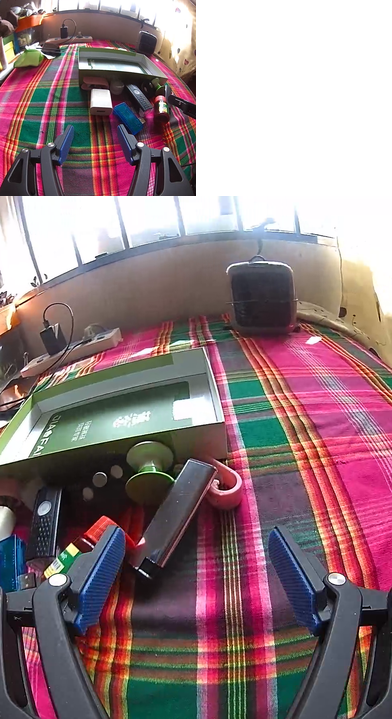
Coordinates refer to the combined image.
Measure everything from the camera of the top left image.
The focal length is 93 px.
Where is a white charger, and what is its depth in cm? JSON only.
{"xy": [101, 101], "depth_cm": 13.7}
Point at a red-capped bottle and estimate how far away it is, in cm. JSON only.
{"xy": [161, 109], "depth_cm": 12.7}
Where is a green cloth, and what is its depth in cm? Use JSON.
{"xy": [29, 58], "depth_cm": 19.8}
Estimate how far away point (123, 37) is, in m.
0.52
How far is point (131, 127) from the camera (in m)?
0.12
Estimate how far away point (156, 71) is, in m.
0.24
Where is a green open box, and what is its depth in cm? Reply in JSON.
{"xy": [118, 66], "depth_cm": 25.3}
